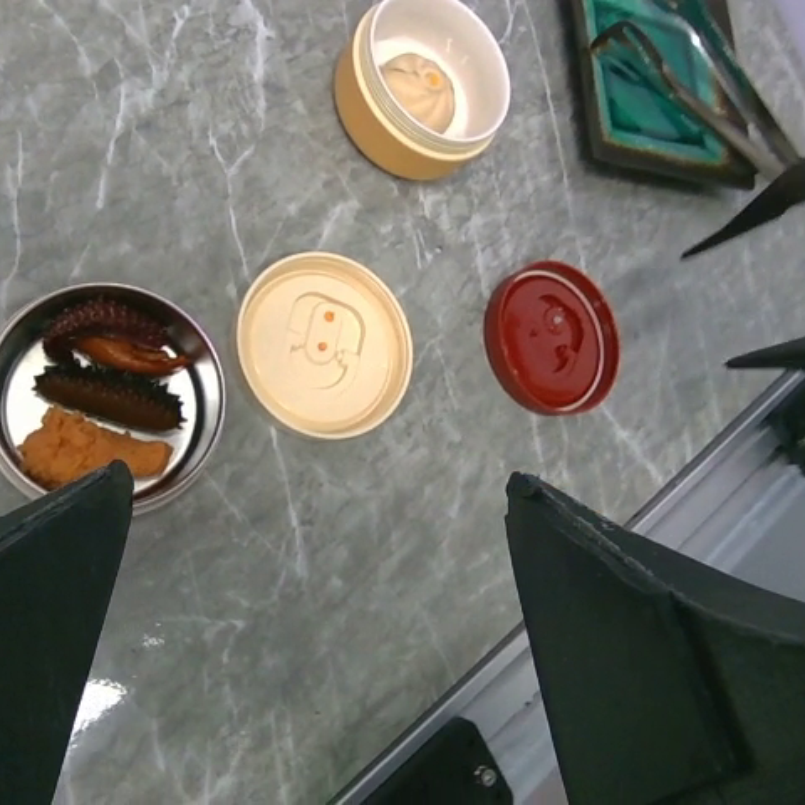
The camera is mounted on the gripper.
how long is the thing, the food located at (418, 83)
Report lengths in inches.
roughly 2.2 in
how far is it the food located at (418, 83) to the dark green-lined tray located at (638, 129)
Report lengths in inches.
roughly 10.1 in
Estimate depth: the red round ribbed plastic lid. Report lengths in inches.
roughly 19.6 in
